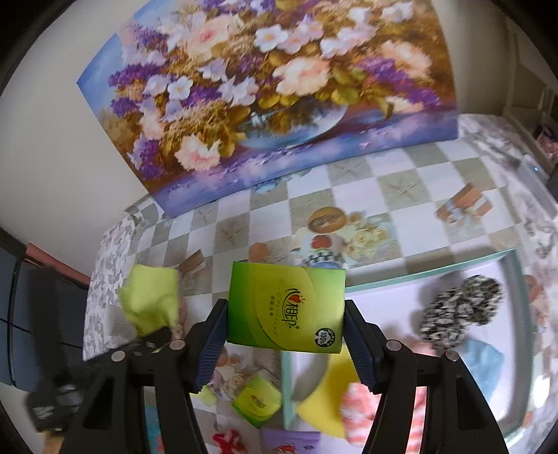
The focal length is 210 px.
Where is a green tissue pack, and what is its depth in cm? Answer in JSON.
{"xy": [286, 307], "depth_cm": 10.5}
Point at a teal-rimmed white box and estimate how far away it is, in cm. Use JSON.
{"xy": [383, 283], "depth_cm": 19.7}
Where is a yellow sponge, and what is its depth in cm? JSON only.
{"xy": [327, 405], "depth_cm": 15.8}
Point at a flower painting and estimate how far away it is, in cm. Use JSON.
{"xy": [271, 94], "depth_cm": 23.7}
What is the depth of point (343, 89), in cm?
22.3
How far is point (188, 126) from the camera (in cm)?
27.0
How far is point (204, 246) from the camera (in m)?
0.342
